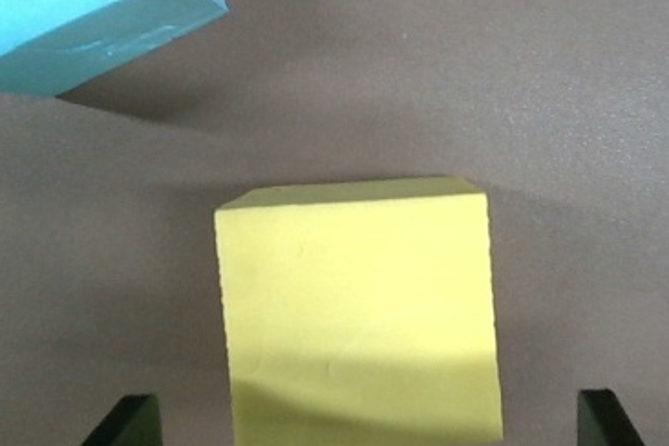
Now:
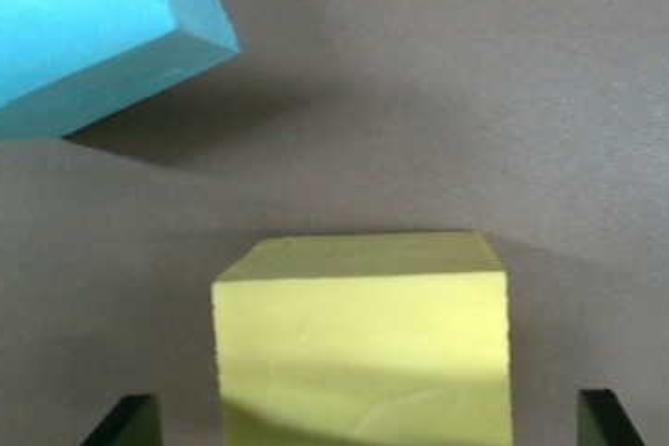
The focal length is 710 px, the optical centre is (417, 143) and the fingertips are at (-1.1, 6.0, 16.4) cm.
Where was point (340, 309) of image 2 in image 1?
[335, 232]
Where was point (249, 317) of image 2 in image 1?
[249, 241]
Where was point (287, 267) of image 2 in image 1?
[283, 200]
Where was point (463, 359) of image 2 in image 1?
[448, 276]
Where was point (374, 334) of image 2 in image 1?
[366, 255]
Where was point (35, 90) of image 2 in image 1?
[42, 34]
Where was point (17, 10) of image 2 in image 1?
out of view
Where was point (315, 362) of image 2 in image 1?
[311, 282]
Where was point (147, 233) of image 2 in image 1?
[143, 185]
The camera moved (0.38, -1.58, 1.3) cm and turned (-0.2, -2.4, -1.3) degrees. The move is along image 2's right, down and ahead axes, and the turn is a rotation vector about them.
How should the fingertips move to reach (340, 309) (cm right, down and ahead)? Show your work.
Match in image 1: (335, 232)
Lens distortion: small
With the camera's turn undone = (335, 232) rotated by (0.2, 2.4, 1.3) degrees = (363, 228)
Parallax in y = 228 - 309 = -81 px
Pixels from centre = 228 - 143 = 85 px
Depth = (focal length * move down - pixels from centre * move ahead) / parallax = (710 * (-1.58) - 85 * 1.3) / (-81) = (-1121.8 - 110.5) / (-81) = -1232.3 / (-81) = 15.2 cm
Right of the camera = (x - centre x) * depth / focal length = (340 - 417) * 15.2 / 710 = -1.6 cm
Down from the camera = (y - centre y) * depth / focal length = (309 - 143) * 15.2 / 710 = 3.6 cm
From the fingertips = (right, down, depth) - fingertips = (-1.6, 3.6, 15.2) - (-1.1, 6.0, 16.4) = (-0.5, -2.4, -1.2) cm
If I closed now, would that point be between the fingertips? no
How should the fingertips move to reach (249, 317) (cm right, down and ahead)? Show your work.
Match in image 1: (249, 241)
Lens distortion: small
With the camera's turn undone = (249, 241) rotated by (0.2, 2.4, 1.3) degrees = (278, 234)
Parallax in y = 234 - 317 = -83 px
Pixels from centre = 234 - 143 = 91 px
Depth = (focal length * move down - pixels from centre * move ahead) / parallax = (710 * (-1.58) - 91 * 1.3) / (-83) = (-1121.8 - 118.3) / (-83) = -1240.1 / (-83) = 14.9 cm
Right of the camera = (x - centre x) * depth / focal length = (249 - 417) * 14.9 / 710 = -3.5 cm
Down from the camera = (y - centre y) * depth / focal length = (317 - 143) * 14.9 / 710 = 3.7 cm
From the fingertips = (right, down, depth) - fingertips = (-3.5, 3.7, 14.9) - (-1.1, 6.0, 16.4) = (-2.4, -2.3, -1.5) cm
If I closed now, would that point be between the fingertips? no
